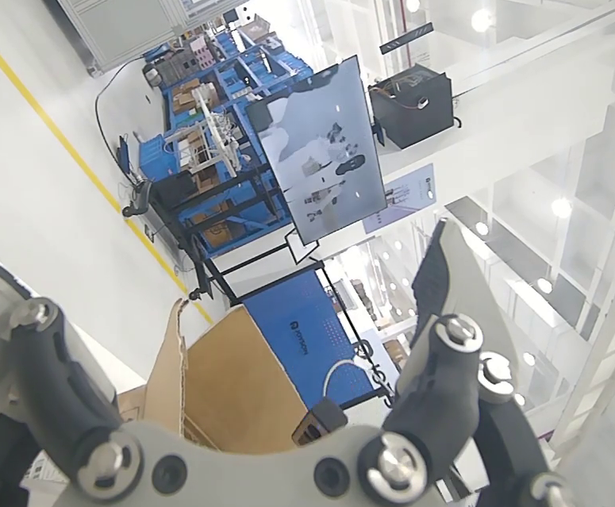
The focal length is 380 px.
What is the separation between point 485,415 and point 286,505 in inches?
1.97

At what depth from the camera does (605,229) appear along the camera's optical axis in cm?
452.6

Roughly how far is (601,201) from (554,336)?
227.8 centimetres

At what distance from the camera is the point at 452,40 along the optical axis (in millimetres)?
4930

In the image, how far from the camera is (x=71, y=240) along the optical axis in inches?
67.86

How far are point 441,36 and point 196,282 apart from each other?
459.2 centimetres

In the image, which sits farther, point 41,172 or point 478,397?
point 41,172

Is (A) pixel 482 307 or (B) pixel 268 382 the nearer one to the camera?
(A) pixel 482 307

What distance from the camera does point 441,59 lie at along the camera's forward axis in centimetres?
521.2

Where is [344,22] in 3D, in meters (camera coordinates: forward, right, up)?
(6.117, 0.658, 3.907)

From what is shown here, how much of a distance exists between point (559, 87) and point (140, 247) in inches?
139.96

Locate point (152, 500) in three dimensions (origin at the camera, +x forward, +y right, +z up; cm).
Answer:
(6.5, -2.6, -4.2)

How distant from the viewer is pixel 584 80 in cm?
316.7

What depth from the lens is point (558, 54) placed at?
10.183 feet

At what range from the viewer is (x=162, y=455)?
0.227 ft

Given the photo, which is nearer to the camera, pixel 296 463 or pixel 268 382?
pixel 296 463

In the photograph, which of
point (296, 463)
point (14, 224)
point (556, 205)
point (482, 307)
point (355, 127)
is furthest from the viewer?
point (556, 205)

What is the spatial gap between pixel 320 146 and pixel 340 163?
0.604 ft

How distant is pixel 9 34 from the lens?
166.8 cm

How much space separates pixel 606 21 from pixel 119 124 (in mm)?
4023

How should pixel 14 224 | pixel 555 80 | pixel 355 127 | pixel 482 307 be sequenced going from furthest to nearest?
pixel 555 80
pixel 355 127
pixel 14 224
pixel 482 307

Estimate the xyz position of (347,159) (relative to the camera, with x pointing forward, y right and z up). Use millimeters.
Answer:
(2262, 237, 556)

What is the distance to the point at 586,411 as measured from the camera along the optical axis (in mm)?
6395
